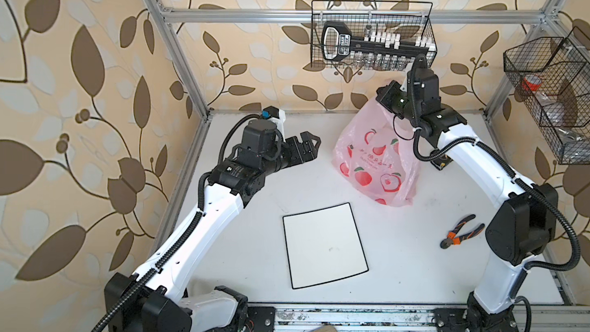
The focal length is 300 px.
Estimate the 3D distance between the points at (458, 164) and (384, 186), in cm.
33.9
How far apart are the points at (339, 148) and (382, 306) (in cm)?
46.8
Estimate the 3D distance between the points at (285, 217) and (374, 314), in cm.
35.8
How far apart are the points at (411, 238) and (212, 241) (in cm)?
61.6
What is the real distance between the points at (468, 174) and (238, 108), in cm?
97.2
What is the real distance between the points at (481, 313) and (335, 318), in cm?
34.5
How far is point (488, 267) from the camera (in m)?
0.598
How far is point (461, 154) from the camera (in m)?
0.571
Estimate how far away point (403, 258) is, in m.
0.862
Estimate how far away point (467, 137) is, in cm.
58.4
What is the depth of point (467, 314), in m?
0.681
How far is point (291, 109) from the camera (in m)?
1.260
